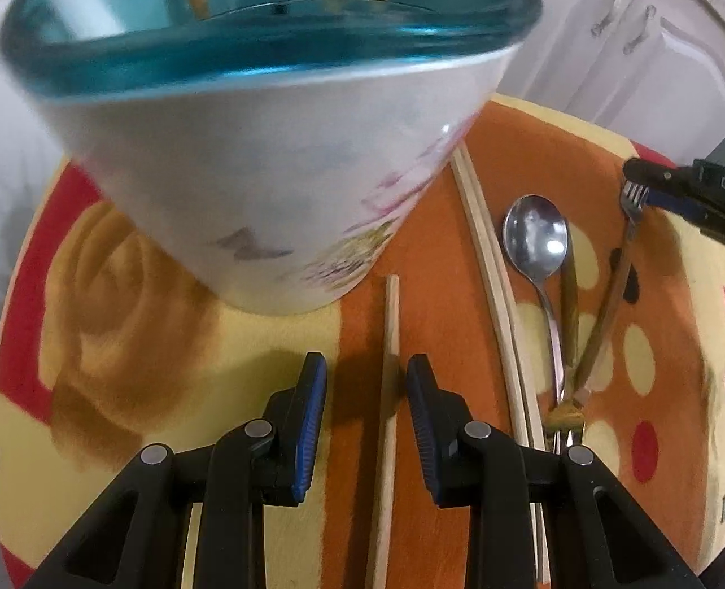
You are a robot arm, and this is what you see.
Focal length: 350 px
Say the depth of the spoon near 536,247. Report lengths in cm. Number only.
14.6
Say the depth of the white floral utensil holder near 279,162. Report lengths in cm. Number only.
4.3
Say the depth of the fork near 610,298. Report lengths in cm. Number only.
15.6
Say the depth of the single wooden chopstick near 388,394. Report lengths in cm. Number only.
12.8
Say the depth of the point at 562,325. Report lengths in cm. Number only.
14.9
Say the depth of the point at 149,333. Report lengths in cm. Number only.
12.4
